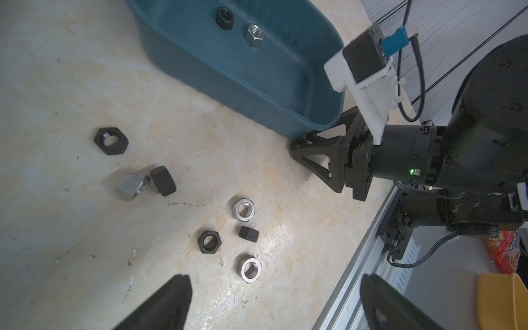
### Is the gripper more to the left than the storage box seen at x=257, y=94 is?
no

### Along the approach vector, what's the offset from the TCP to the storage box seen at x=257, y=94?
0.128 m

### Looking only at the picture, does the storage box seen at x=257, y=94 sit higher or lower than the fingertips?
higher

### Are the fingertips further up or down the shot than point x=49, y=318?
up

